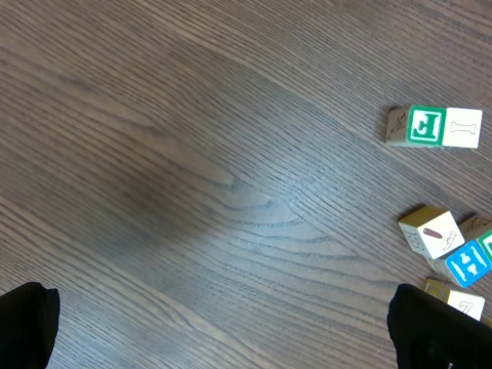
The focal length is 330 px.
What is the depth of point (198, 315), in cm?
30.3
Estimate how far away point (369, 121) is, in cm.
29.6
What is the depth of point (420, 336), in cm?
7.5
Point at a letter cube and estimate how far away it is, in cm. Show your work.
Position in the image: (429, 227)
Opposite edges: (419, 209), (443, 254)
Size in the image = √((443 - 419)² + (254 - 209)²) = 51 px
Actual size ≈ 4.2 cm
Distance = focal length × actual size / size in the image = 330 × 4.2 / 51 = 27.2 cm
